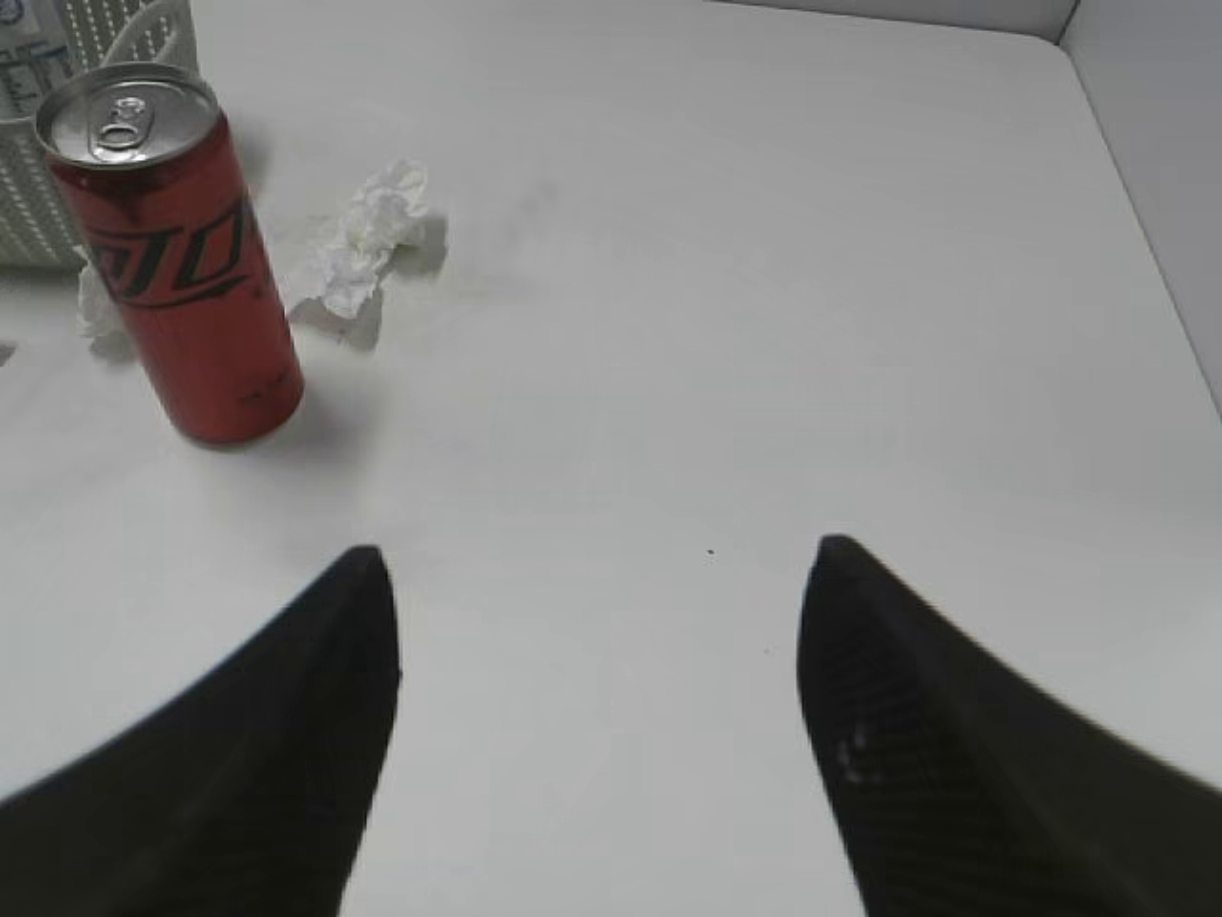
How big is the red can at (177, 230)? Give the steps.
True size ≈ 14.1 cm
Edge pixels: (103, 69), (268, 429)
Size in pixels = √((268 − 103)² + (429 − 69)²) = 396 px
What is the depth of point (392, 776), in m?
0.303
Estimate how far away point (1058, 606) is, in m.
0.362
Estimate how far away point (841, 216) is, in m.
0.500
